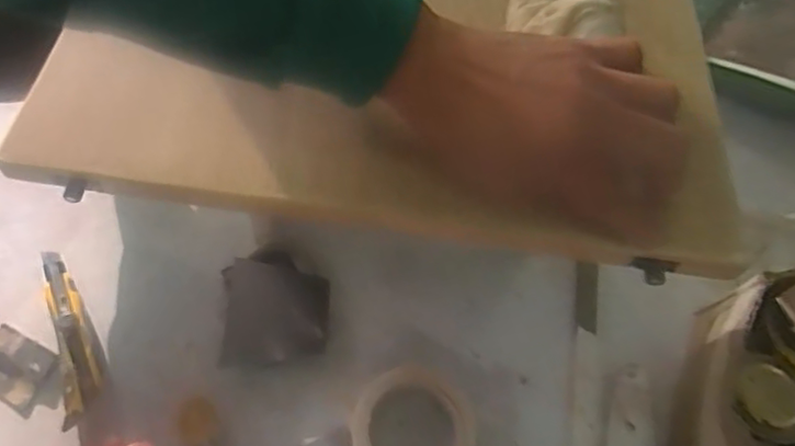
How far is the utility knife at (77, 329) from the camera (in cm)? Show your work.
Opposite edges: (48, 251), (73, 426)
True size across the view ≈ 17.5 cm
Size in the image = √((73 - 48)² + (426 - 251)²) = 177 px
Focal length ≈ 660 px
Distance from the camera = focal length × true size / size in the image = 660 × 17.5 / 177 = 65.3 cm
